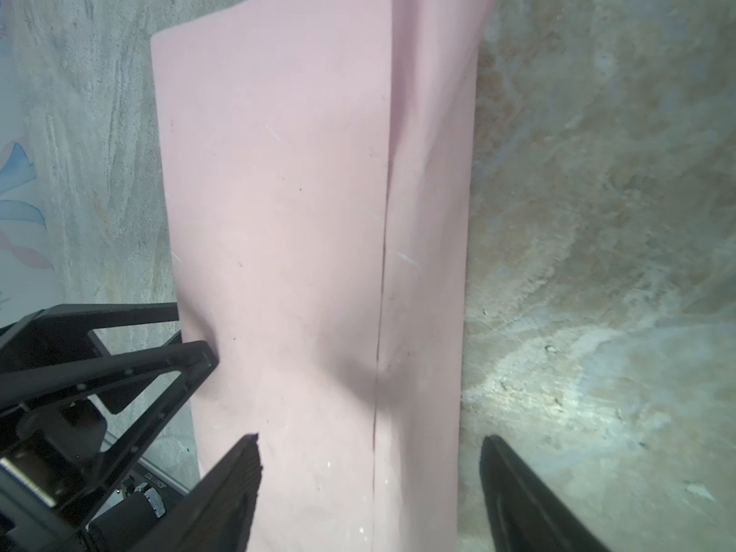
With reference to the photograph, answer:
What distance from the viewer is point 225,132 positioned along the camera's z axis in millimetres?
128

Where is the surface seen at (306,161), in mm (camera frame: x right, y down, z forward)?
(-21, -37, 108)

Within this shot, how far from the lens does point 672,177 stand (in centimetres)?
11.9

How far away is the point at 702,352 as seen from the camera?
0.400 feet

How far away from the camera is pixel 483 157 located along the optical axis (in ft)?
0.496

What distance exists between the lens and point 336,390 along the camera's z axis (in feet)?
0.406

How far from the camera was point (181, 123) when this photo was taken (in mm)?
143

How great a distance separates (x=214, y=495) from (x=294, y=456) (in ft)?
0.274

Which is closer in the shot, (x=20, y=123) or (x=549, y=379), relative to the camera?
(x=549, y=379)

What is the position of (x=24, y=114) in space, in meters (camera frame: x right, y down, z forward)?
(-0.501, -0.222, 0.456)

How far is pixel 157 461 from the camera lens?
401 mm

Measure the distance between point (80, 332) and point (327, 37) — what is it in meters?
0.185

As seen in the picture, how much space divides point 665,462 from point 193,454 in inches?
15.94

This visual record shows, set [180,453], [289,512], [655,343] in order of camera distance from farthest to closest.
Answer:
[180,453]
[289,512]
[655,343]

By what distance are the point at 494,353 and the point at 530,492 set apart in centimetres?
9.9

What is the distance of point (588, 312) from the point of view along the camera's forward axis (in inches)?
5.48

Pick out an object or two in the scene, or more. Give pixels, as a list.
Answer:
- table (370,442)

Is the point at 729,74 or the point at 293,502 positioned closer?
the point at 729,74
